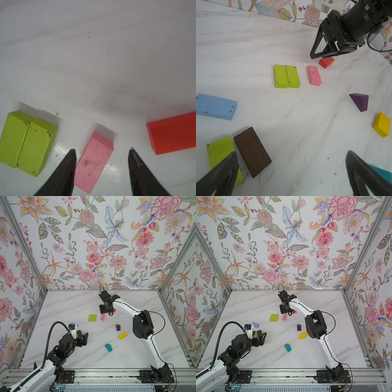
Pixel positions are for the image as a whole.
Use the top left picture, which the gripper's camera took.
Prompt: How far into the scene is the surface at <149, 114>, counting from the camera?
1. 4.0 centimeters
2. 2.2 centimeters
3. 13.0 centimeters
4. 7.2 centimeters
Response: 3. 13.0 centimeters

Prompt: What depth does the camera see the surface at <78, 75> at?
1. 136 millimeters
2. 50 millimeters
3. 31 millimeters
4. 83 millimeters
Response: 1. 136 millimeters

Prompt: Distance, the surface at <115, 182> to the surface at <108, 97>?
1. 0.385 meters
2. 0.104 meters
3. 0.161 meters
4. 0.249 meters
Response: 2. 0.104 meters

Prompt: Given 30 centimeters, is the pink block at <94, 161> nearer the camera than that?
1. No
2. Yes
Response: 2. Yes

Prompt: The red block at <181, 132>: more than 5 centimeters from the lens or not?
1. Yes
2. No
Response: 1. Yes

